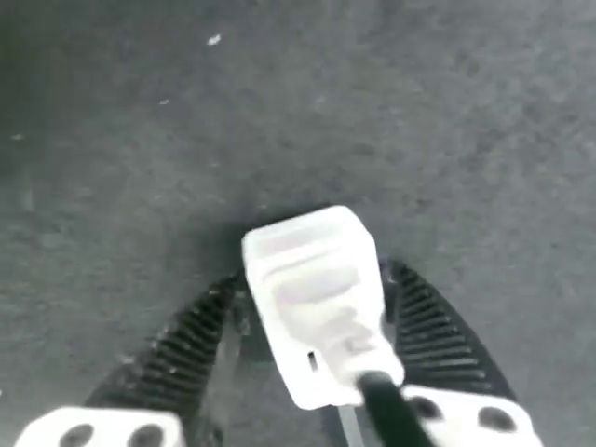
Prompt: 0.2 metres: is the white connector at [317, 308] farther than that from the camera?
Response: No.

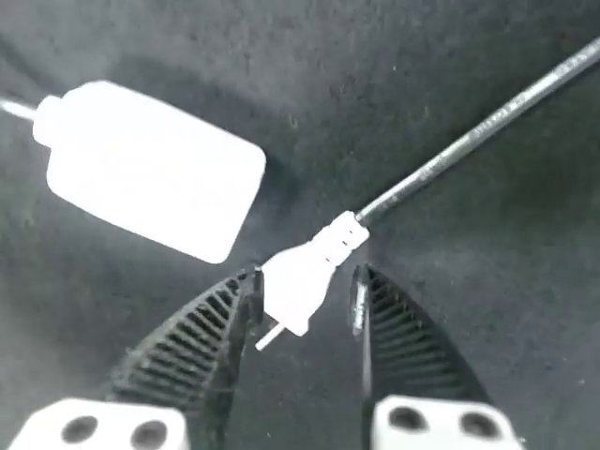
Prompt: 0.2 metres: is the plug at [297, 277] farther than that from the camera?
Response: No.

